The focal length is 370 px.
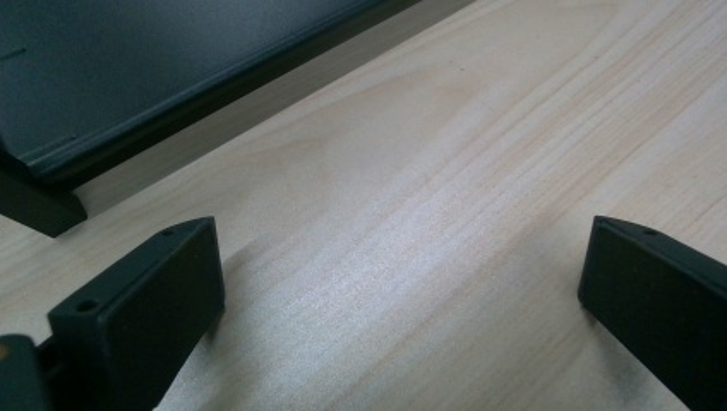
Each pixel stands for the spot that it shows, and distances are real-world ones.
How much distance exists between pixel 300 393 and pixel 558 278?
0.10 m

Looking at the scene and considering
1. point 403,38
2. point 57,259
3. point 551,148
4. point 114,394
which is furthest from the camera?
point 403,38

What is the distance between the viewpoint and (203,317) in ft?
0.29

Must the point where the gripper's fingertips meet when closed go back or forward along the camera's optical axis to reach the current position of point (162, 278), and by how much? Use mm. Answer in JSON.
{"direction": "back", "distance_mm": 40}

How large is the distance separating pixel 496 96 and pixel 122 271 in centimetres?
16.7

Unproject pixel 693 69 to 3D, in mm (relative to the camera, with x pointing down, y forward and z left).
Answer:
(-69, 186, -168)

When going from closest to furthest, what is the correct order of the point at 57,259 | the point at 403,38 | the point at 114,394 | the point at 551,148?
the point at 114,394, the point at 57,259, the point at 551,148, the point at 403,38

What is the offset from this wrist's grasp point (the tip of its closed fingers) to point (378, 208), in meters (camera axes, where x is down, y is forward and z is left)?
(-0.005, 0.037, 0.004)

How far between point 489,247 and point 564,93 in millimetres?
94

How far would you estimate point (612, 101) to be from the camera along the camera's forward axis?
176 mm

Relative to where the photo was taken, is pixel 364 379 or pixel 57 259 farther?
pixel 57 259

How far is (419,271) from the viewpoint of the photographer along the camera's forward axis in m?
0.14

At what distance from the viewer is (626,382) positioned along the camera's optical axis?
11.8cm

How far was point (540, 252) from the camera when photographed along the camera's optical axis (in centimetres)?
14.0

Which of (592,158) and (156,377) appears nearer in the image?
(156,377)

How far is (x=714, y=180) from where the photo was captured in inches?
6.10

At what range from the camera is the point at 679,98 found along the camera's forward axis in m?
0.18

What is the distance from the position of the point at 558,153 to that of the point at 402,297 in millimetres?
95

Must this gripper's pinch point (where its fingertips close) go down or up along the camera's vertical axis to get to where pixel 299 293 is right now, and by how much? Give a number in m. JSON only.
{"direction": "down", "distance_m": 0.025}

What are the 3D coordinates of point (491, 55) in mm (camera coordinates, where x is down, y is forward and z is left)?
(-77, 192, -67)

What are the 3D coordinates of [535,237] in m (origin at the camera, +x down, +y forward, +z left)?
(0.013, 0.143, -0.067)

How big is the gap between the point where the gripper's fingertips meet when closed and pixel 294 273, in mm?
47

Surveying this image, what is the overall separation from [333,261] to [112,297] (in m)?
0.08

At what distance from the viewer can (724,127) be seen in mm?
168

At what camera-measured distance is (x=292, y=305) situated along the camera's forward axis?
131mm

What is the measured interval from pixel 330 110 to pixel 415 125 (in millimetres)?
41

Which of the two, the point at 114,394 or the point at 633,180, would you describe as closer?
the point at 114,394
